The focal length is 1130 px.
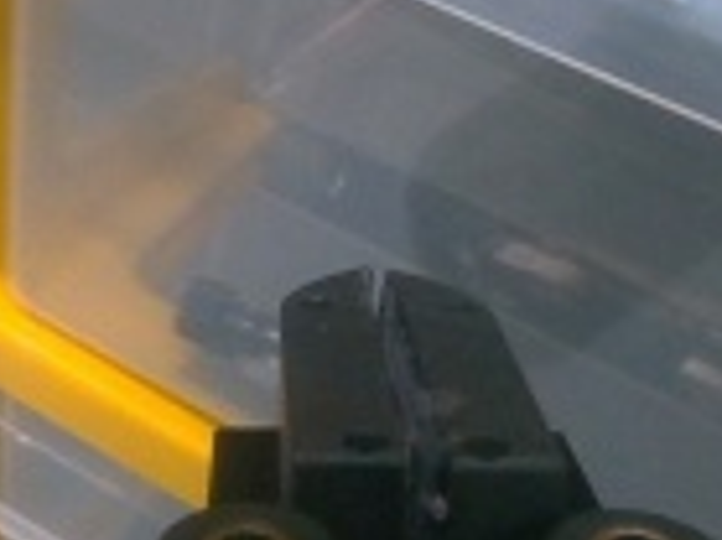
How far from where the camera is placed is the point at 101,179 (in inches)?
4.93

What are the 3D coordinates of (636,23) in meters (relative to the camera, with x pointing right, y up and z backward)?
(0.019, 0.017, -0.082)

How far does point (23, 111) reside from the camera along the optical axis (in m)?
0.124

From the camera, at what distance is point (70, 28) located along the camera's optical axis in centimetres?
11.6

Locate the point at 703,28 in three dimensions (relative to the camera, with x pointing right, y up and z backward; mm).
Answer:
(23, 17, -81)

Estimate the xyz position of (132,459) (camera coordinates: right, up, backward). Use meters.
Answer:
(-0.029, -0.024, -0.138)

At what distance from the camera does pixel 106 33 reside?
0.115 meters

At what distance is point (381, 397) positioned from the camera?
9.2 centimetres

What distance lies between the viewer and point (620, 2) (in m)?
0.082

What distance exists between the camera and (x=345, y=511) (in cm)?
8.2

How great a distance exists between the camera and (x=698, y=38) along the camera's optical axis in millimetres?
81

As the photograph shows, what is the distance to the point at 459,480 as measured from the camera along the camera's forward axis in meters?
0.081
